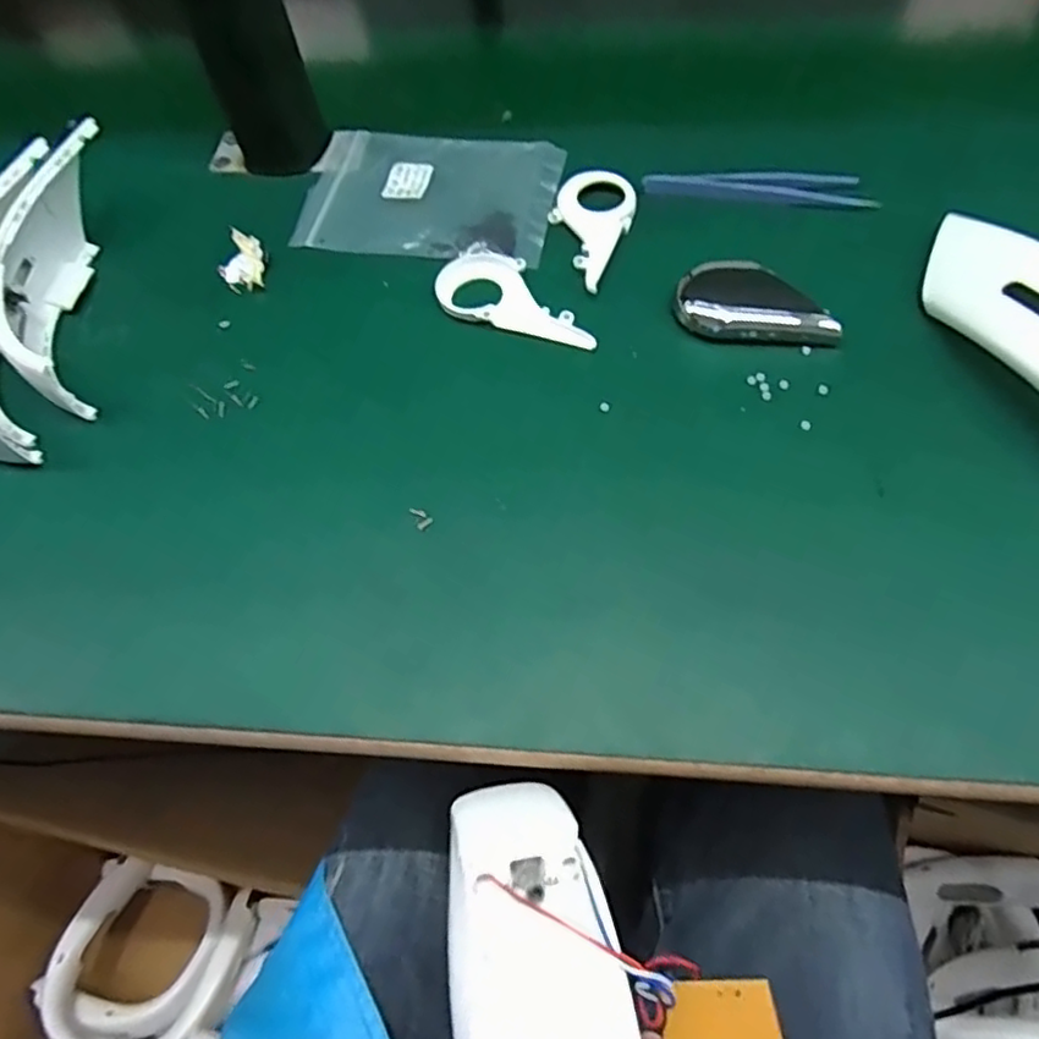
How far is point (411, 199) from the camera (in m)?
0.435
